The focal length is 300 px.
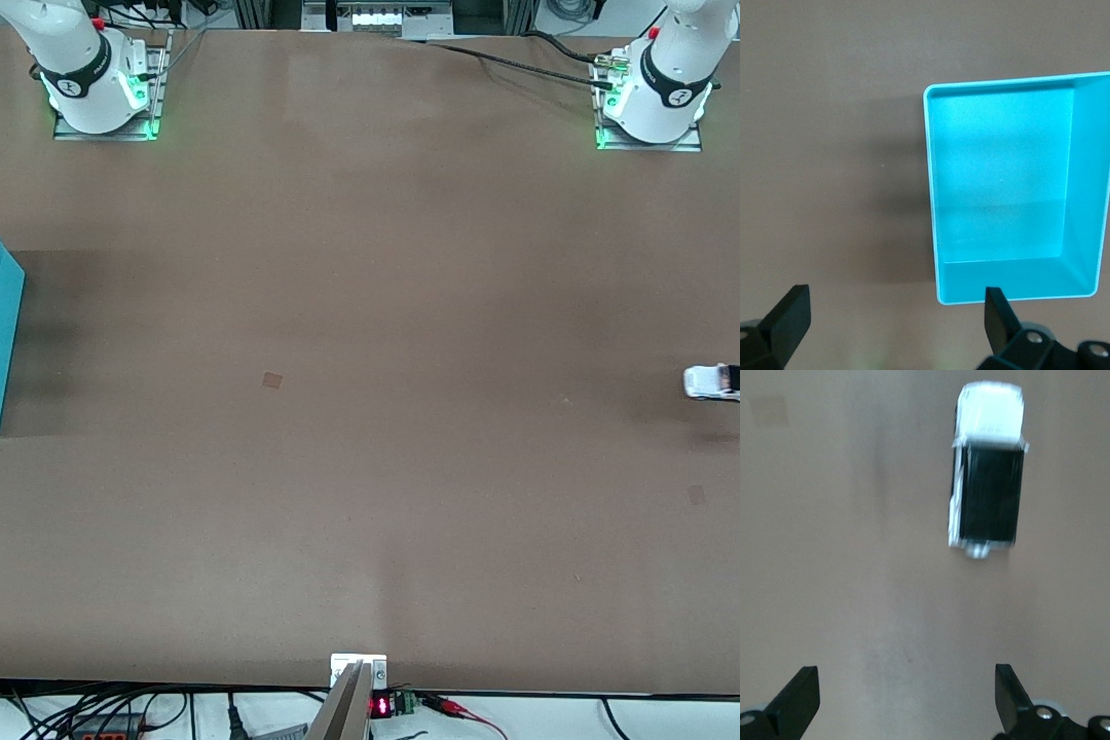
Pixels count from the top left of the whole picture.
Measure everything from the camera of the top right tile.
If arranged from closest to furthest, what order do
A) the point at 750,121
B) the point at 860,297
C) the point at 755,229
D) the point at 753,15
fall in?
the point at 753,15 < the point at 750,121 < the point at 755,229 < the point at 860,297

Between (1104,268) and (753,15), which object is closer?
(753,15)

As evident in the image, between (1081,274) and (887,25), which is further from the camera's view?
(1081,274)

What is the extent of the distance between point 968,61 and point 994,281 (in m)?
0.350

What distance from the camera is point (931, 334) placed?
1.951 feet

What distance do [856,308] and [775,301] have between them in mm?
160

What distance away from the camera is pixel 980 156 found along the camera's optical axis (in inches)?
19.15

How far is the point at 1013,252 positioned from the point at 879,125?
1.065ft

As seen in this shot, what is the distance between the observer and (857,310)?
1.892 feet

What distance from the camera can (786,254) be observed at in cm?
54.0

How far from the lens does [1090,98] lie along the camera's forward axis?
41.8cm

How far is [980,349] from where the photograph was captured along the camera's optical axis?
0.605 m

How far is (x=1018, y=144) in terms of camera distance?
0.481m

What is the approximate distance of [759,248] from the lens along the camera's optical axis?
53.6cm

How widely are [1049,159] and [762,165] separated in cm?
47.3

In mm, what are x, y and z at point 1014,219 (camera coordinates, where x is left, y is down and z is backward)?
(-156, 60, -519)

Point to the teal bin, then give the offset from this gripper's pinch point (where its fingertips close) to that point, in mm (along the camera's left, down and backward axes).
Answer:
[933, 193], offset (-26, -49, -258)

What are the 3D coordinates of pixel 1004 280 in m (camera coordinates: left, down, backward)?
(-0.132, 0.158, -0.495)
